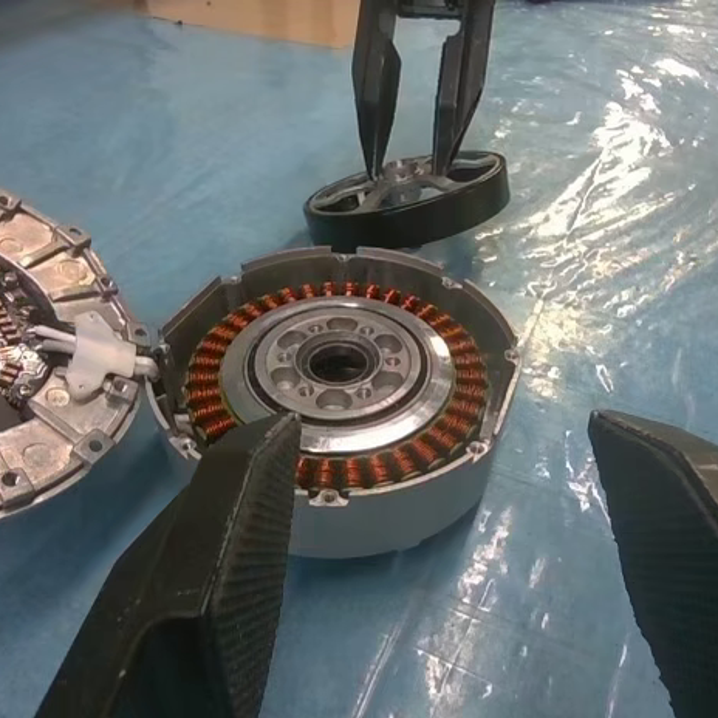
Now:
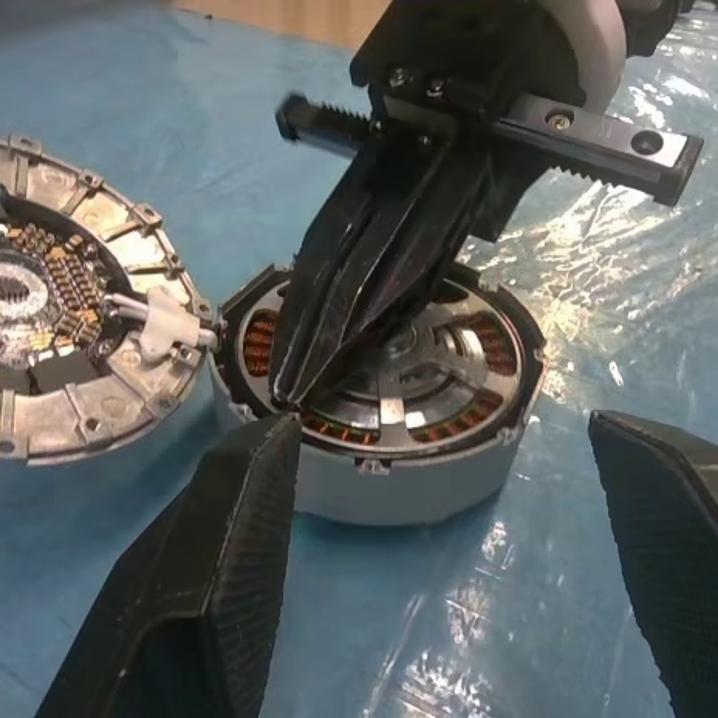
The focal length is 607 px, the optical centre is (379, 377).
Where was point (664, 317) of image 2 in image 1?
[657, 313]
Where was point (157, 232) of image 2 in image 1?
[85, 253]
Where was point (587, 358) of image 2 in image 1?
[573, 363]
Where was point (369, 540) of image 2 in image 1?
[330, 584]
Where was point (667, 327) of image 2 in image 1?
[660, 323]
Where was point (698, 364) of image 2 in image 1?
[695, 363]
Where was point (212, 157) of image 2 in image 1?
[177, 167]
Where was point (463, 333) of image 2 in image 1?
moved
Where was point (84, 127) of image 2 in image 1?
[46, 144]
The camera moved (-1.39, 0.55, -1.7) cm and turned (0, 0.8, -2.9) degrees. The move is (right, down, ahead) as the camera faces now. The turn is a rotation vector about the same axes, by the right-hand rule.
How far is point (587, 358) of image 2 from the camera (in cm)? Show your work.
Match in image 1: (573, 363)
Lens distortion: small
Corrected for the turn = (573, 363) rotated by (0, -0.8, 2.9) degrees = (564, 373)
Parallax in x = 564 - 587 = -23 px
Pixels from centre = 564 - 379 = 185 px
Depth = (focal length * move right - pixels from centre * move ahead) / parallax = (607 * (-1.39) - 185 * (-1.7)) / (-23) = (-843.73 - (-314.5)) / (-23) = -529.23 / (-23) = 23.0 cm
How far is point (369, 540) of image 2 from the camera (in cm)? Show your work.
Match in image 1: (330, 584)
Lens distortion: small
Corrected for the turn = (330, 584) rotated by (0, -0.8, 2.9) degrees = (311, 581)
Parallax in x = 311 - 369 = -58 px
Pixels from centre = 311 - 379 = -68 px
Depth = (focal length * move right - pixels from centre * move ahead) / parallax = (607 * (-1.39) - (-68) * (-1.7)) / (-58) = (-843.73 - 115.6) / (-58) = -959.33 / (-58) = 16.5 cm
